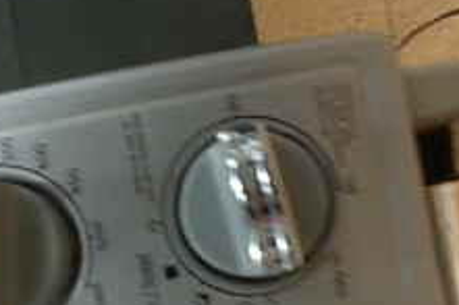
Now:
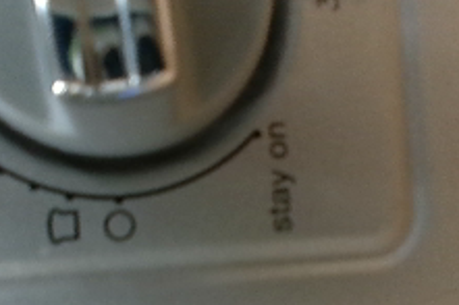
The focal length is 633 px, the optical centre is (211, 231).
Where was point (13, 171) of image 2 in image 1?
[222, 289]
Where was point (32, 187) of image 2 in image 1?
[229, 294]
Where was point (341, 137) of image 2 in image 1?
[364, 251]
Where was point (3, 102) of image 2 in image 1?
[218, 264]
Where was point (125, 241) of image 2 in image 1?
out of view
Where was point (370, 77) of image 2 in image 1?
[375, 221]
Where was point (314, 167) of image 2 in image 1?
[353, 266]
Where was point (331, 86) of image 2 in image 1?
[357, 228]
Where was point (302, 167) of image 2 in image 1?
[348, 267]
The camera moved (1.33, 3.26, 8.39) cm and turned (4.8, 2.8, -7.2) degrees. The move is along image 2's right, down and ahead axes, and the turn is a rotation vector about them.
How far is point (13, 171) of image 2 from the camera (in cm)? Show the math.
Match in image 1: (222, 289)
Lens distortion: small
With the camera's turn undone = (222, 289) rotated by (-4.8, -2.8, 7.2) degrees = (180, 342)
Parallax in y = 342 - 171 = 171 px
Pixels from centre = 342 - 231 = 111 px
Depth = (focal length * move down - pixels from centre * move ahead) / parallax = (633 * 3.26 - 111 * 8.39) / 171 = (2063.58 - 931.29) / 171 = 1132.29 / 171 = 6.6 cm
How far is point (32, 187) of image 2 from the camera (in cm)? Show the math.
Match in image 1: (229, 294)
Lens distortion: small
With the camera's turn undone = (229, 294) rotated by (-4.8, -2.8, 7.2) degrees = (187, 348)
Parallax in y = 348 - 187 = 161 px
Pixels from centre = 348 - 231 = 117 px
Depth = (focal length * move down - pixels from centre * move ahead) / parallax = (633 * 3.26 - 117 * 8.39) / 161 = (2063.58 - 981.63) / 161 = 1081.95 / 161 = 6.7 cm
